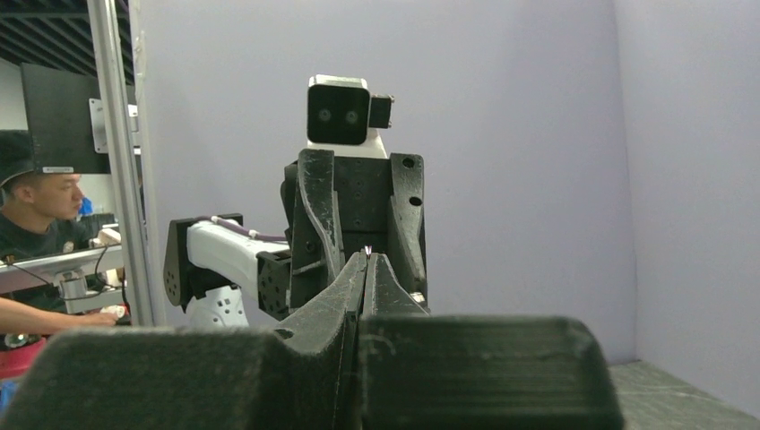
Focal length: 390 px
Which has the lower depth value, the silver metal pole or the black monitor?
The silver metal pole.
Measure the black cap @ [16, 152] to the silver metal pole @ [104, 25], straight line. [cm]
Around 33.8 cm.
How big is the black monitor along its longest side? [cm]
Around 21.5 cm.
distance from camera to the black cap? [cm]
Around 77.5 cm.
